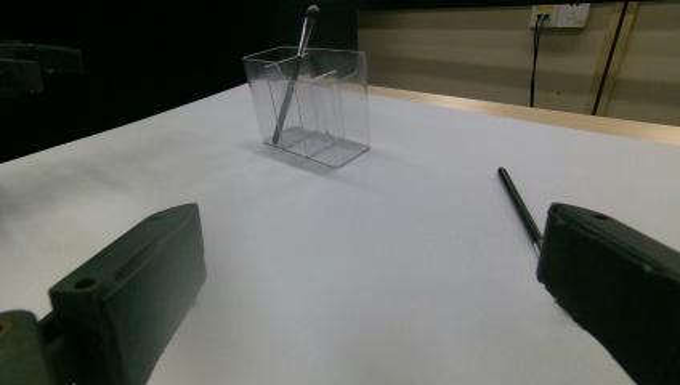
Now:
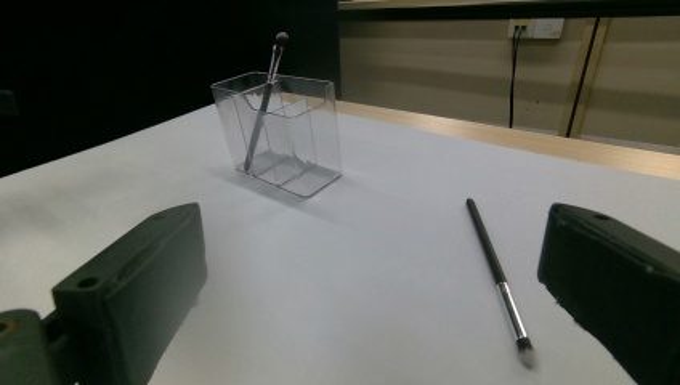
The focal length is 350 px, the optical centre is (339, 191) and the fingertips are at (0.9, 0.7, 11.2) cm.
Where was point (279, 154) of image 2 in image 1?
[308, 130]
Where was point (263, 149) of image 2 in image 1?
[292, 125]
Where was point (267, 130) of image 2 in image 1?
[298, 102]
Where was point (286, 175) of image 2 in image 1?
[315, 148]
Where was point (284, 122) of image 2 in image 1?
[315, 93]
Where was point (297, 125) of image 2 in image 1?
[328, 97]
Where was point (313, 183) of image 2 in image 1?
[343, 155]
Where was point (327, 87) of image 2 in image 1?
[360, 57]
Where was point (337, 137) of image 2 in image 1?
[367, 110]
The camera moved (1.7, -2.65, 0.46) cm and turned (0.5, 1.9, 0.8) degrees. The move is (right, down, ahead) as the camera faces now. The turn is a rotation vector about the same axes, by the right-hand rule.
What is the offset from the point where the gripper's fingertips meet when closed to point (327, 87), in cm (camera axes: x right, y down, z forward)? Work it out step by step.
Match in image 1: (360, 57)
Lens distortion: small
Corrected for the turn = (360, 57) rotated by (-0.5, -1.9, -0.8) degrees = (346, 60)
Shift in y = 60 - 87 = -27 px
Pixels from centre = 60 - 191 = -131 px
Depth = (focal length * move down - pixels from centre * move ahead) / shift = (350 * (-2.65) - (-131) * 0.46) / (-27) = (-927.5 - (-60.26)) / (-27) = -867.24 / (-27) = 32.1 cm
Right of the camera = (x - centre x) * depth / focal length = (327 - 339) * 32.1 / 350 = -1.1 cm
Down from the camera = (y - centre y) * depth / focal length = (87 - 191) * 32.1 / 350 = -9.5 cm
Offset = (right, down, depth) - fingertips = (-1.1, -9.5, 32.1) - (0.9, 0.7, 11.2) = (-2.0, -10.2, 20.9) cm
Between the fingers? no
